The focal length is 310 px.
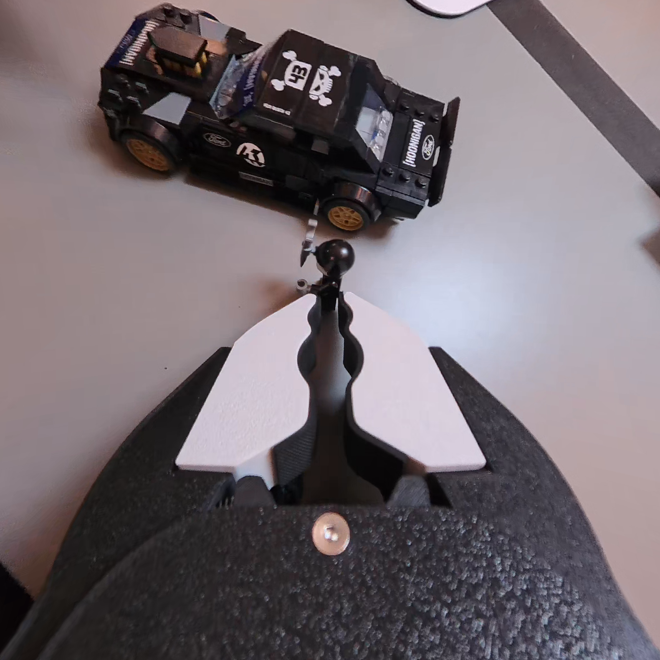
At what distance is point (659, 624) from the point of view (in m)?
0.141

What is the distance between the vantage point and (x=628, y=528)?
0.148 m

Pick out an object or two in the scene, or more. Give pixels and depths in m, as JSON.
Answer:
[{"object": "small black minifigure", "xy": [330, 267], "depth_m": 0.121}, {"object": "darker grey strip", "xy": [609, 80], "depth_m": 0.217}, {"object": "flat grey table", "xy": [521, 267], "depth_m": 0.171}]

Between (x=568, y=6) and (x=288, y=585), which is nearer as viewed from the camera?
(x=288, y=585)

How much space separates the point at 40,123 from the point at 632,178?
0.347 m

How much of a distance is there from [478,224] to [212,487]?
0.592 feet

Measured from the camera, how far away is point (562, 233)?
18.1cm

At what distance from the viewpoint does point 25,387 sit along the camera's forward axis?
12.5cm

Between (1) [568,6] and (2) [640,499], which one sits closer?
(2) [640,499]

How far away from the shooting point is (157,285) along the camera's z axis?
0.141 meters

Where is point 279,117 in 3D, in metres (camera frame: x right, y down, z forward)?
(-0.020, -0.086, 0.121)

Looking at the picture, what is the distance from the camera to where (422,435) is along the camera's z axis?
0.230ft

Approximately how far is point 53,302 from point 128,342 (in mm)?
36

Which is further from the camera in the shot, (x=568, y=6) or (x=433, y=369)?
(x=568, y=6)

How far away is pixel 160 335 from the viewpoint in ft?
0.449

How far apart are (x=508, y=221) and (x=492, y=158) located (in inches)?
1.72

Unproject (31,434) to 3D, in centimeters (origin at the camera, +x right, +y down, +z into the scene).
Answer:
(-11.6, 4.0, 12.2)

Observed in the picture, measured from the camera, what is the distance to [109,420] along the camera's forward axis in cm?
12.7
